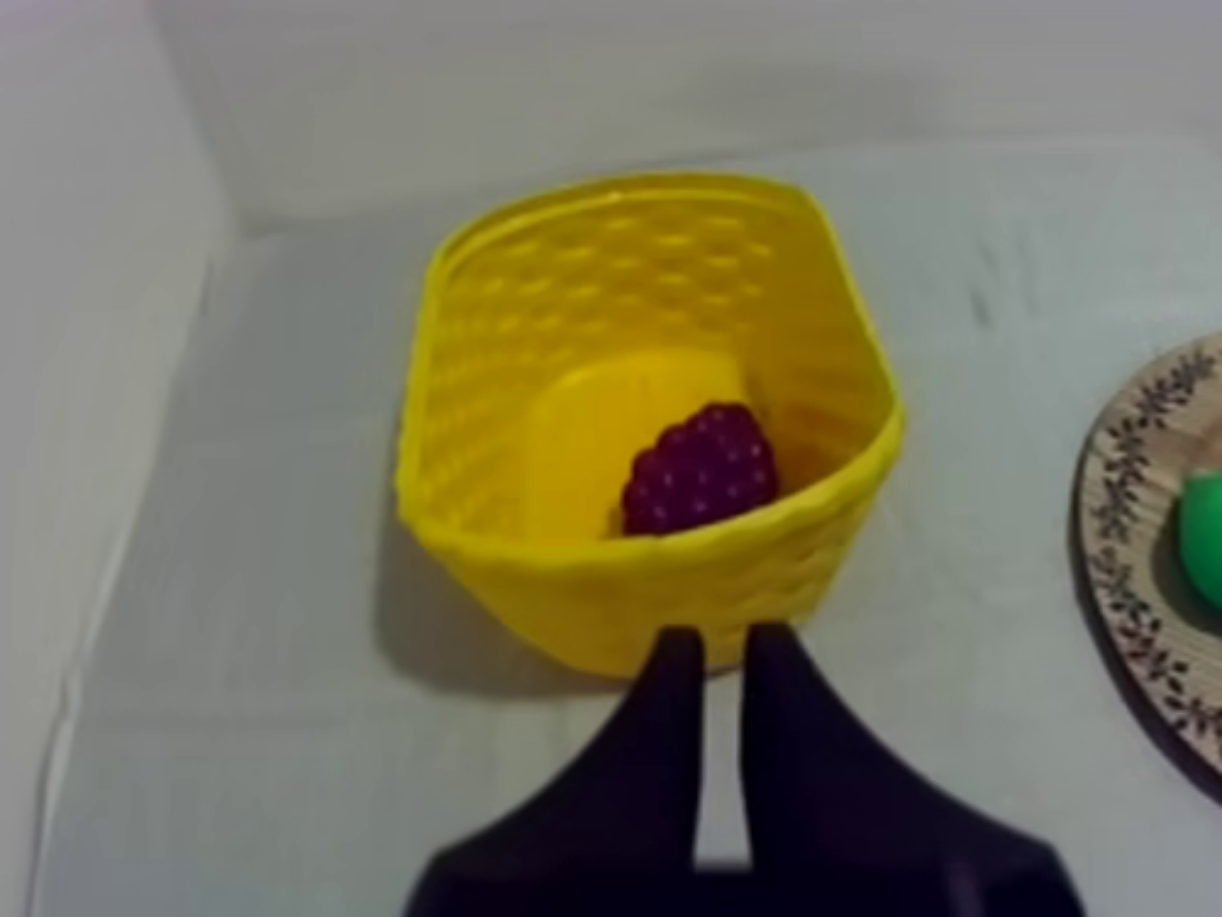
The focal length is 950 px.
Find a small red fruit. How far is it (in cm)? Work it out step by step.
Position in the image: (706, 476)
Opposite edges: (623, 493), (769, 445)
Apparent span = √((769 - 623)² + (493 - 445)²) = 154 px
Physical span ≈ 7.3 cm
Depth = focal length · physical span / apparent span = 950 · 7.3 / 154 = 45.0 cm
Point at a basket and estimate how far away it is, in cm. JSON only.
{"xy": [642, 298], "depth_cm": 51.1}
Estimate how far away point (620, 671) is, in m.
0.39
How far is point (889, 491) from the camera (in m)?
0.46
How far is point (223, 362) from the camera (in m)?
0.58
